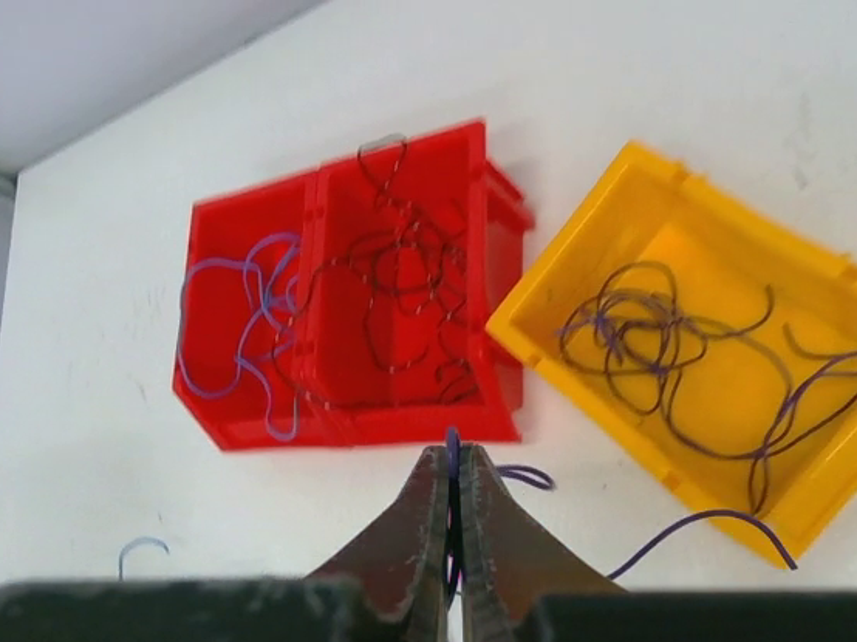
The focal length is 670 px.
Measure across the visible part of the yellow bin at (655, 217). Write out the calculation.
Actual span ~ 11.8 cm
Opposite edges: (631, 452), (812, 243)
Apparent span = sqrt((812 - 631)**2 + (452 - 243)**2) = 276 px
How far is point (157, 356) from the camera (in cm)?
60.4
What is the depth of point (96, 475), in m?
0.61
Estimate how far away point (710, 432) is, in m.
0.36
